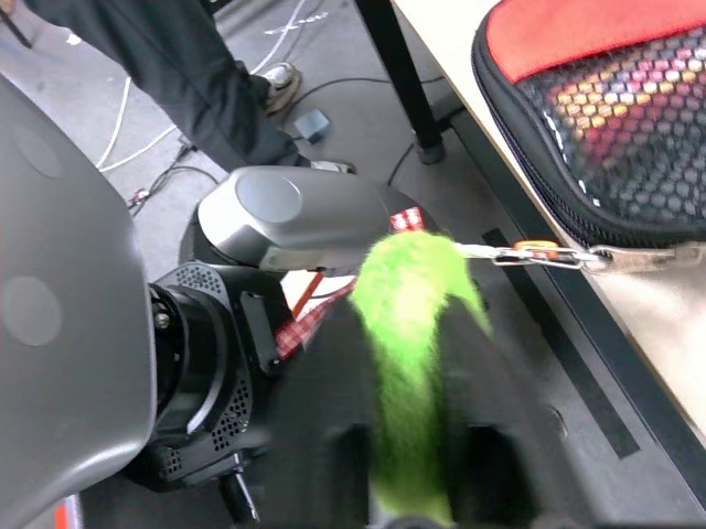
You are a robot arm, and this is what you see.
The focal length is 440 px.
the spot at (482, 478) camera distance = 6cm
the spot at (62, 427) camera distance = 10cm
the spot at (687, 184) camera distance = 15cm
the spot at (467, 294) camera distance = 8cm
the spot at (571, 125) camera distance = 17cm
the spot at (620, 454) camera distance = 76cm
